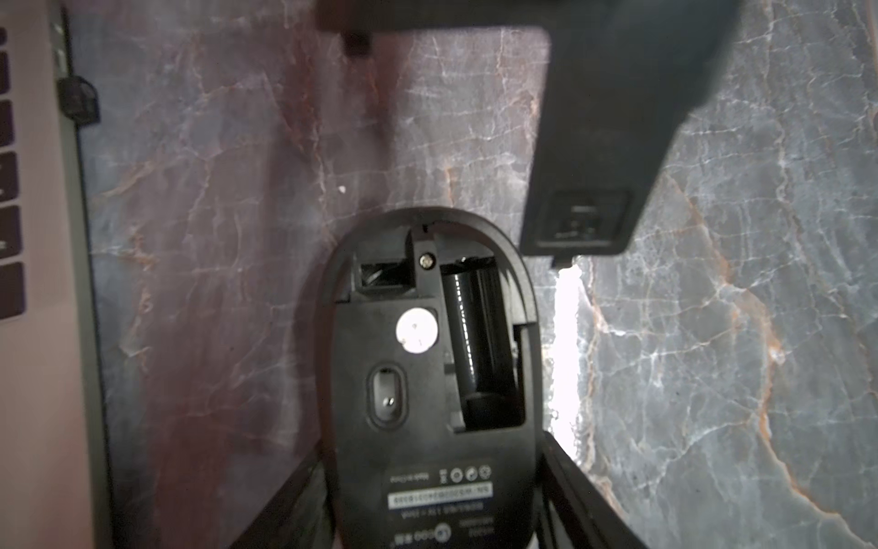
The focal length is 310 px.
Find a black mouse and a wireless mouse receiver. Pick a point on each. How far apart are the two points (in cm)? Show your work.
Black mouse: at (428, 380), depth ≈ 7.5 cm
Wireless mouse receiver: at (77, 102), depth ≈ 10.9 cm
Difference in the image plane ≈ 15.0 cm
Depth difference = 10.9 - 7.5 = 3.4 cm
Total distance = sqrt(difference in the image plane^2 + depth difference^2) = sqrt(15.0^2 + 3.4^2) = 15.4 cm
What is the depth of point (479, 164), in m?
0.121
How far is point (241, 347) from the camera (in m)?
0.107
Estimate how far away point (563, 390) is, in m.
0.109
